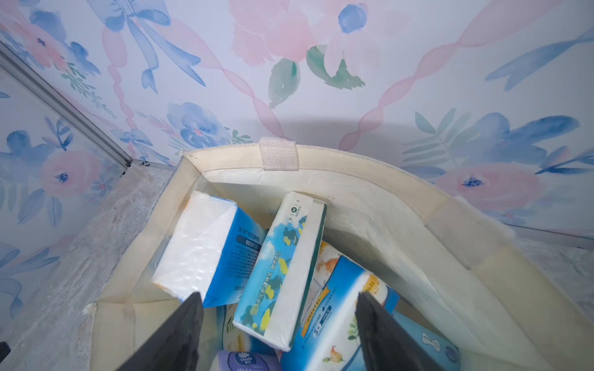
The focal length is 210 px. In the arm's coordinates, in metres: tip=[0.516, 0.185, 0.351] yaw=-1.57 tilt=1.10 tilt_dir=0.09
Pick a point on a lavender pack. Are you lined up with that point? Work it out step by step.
Lavender pack: pixel (247, 359)
Where the gripper would land if lowered straight down: (309, 328)
Offset right in the picture ≈ -0.070 m
Offset up in the picture ≈ -0.026 m
Picture right, in the arm's axes = (cos(yaw), sin(yaw)) = (cos(-1.57), sin(-1.57)) = (0.001, -1.000)
Picture up, in the arm's axes = (-sin(yaw), cos(yaw)) = (1.000, 0.001)
Move = offset right * picture right + offset up * picture up = -0.070 * (0.001, -1.000) + (-0.026) * (1.000, 0.001) = (-0.026, 0.070) m
New position = tip + move = (0.516, 0.185) + (-0.026, 0.070) = (0.490, 0.255) m
Length of the move = sqrt((-0.026)^2 + 0.070^2) = 0.075 m
Lined up (within 0.02 m)? 0.075 >= 0.02, so no
